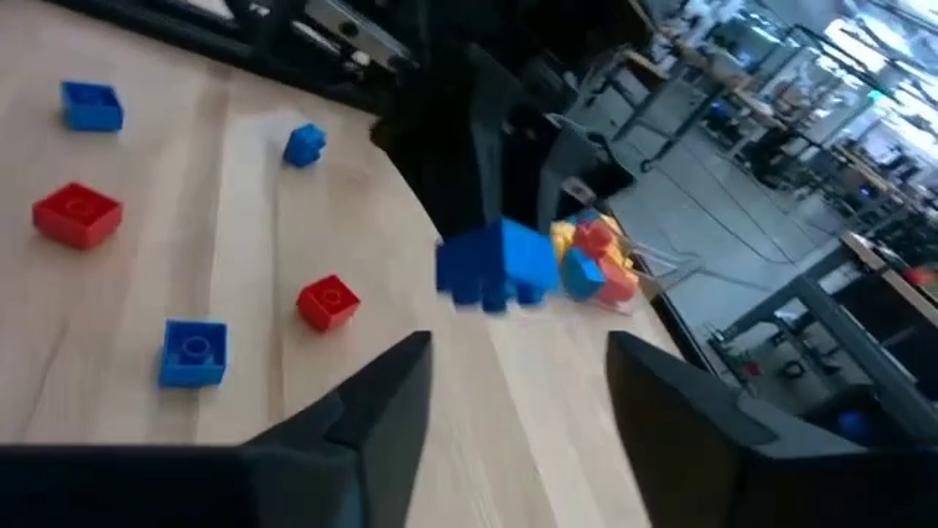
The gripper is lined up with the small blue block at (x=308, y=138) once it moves 6.6 in left and 0.4 in up.
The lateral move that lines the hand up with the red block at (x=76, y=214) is 10.0 in left.
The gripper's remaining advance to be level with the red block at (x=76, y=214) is 7.3 in.
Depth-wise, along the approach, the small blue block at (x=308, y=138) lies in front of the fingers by 14.5 in.
